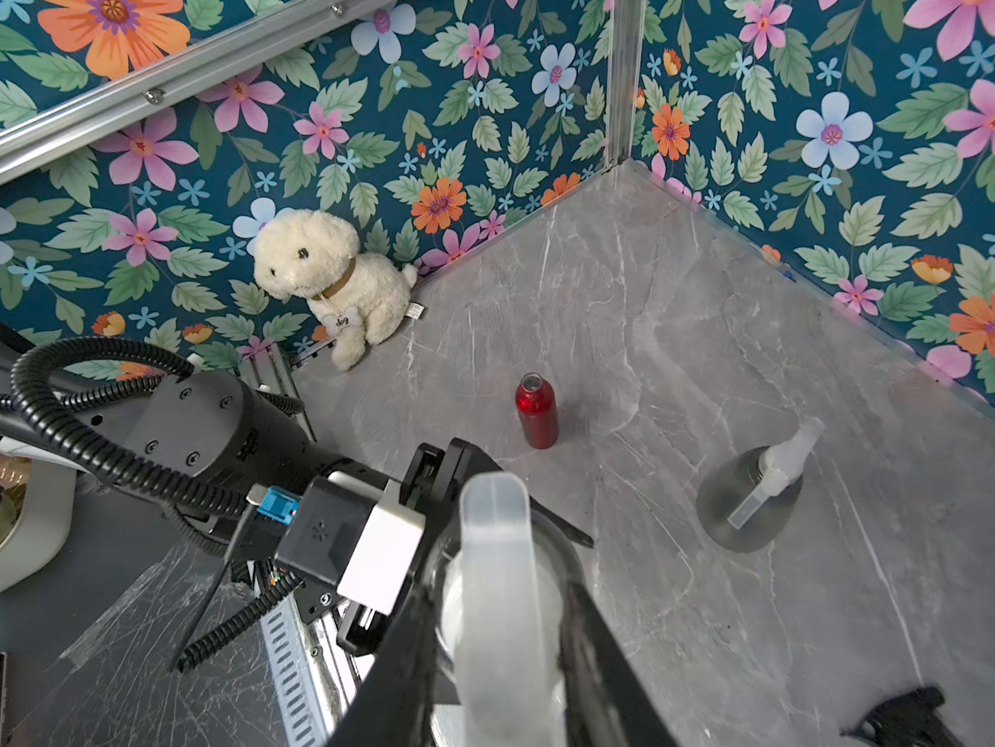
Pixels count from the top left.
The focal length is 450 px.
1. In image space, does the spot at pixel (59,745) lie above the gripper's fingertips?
No.
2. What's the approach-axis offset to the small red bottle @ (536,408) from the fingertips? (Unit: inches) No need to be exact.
Looks like 15 in.
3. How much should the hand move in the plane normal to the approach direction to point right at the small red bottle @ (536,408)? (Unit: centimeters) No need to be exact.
You'd move 6 cm to the right and 19 cm down.
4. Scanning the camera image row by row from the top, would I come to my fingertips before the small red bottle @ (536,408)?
No.
